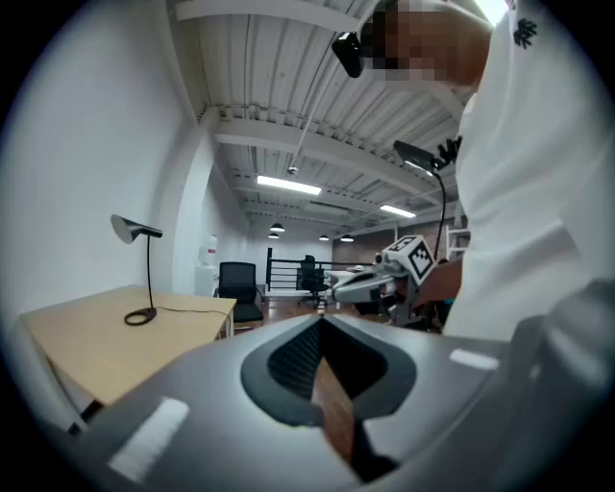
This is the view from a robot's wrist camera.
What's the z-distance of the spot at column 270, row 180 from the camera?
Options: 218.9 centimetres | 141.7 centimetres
218.9 centimetres
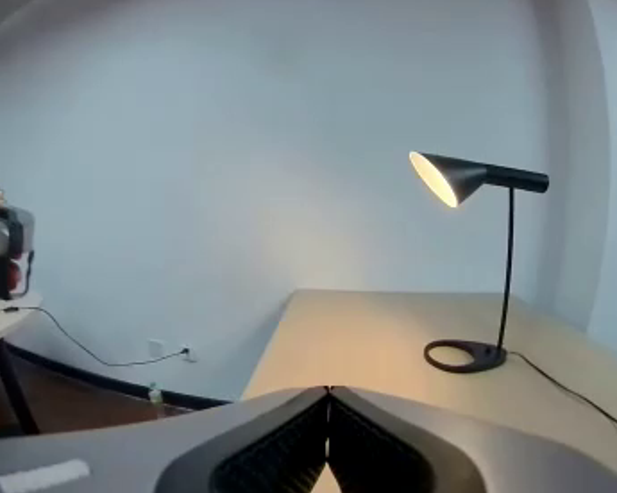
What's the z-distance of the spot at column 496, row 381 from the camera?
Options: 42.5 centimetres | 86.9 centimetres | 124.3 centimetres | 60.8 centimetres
42.5 centimetres
